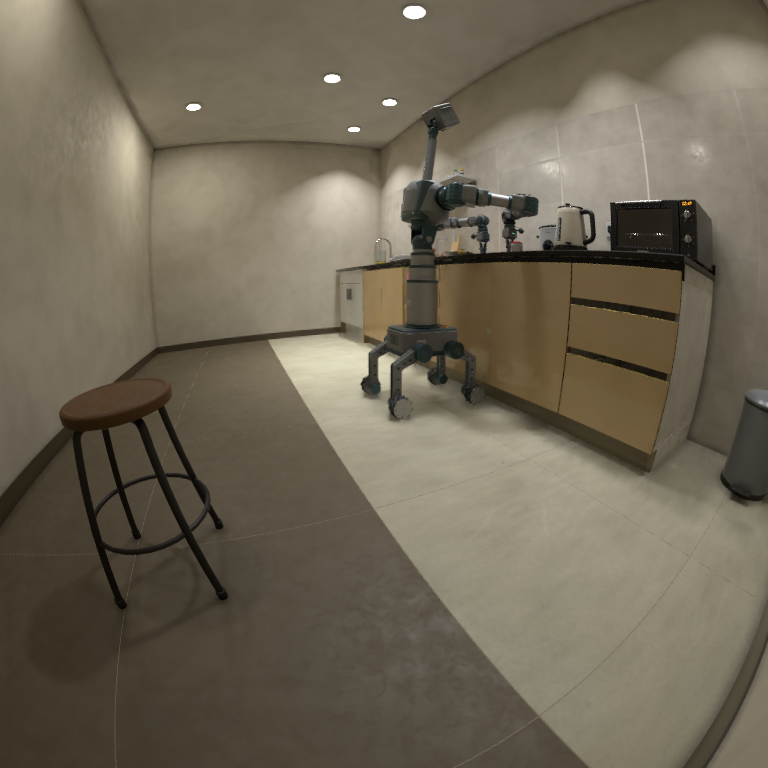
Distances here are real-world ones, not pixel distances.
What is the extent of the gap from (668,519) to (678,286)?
0.740m

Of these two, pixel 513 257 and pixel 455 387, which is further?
pixel 455 387

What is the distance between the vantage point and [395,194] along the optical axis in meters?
3.600

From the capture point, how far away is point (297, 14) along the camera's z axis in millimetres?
1155

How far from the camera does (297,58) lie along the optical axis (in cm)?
166.8

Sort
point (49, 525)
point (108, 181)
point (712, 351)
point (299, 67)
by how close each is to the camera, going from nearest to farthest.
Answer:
point (49, 525) < point (712, 351) < point (108, 181) < point (299, 67)

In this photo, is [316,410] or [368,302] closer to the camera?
[316,410]

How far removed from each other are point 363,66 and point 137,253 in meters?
2.723

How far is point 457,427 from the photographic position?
149.3 cm

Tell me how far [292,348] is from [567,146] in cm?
294.9

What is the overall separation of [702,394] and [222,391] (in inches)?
106.52

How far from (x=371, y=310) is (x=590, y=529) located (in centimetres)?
273.8

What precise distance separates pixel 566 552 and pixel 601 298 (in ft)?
2.981

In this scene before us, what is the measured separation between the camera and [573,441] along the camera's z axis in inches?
51.23

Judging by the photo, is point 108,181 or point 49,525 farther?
point 108,181

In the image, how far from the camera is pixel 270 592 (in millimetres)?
633

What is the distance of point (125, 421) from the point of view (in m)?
0.459

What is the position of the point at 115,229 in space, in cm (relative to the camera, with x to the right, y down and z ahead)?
(-220.2, -126.7, 196.7)

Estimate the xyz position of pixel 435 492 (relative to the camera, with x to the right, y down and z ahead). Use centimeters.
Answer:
(16.2, 34.2, 102.5)

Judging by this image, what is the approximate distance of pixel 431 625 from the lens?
559 millimetres

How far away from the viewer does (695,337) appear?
93.5 centimetres

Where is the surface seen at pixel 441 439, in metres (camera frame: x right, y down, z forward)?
(0.239, 0.230, 1.383)

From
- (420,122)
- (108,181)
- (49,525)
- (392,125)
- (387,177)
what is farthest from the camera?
(387,177)
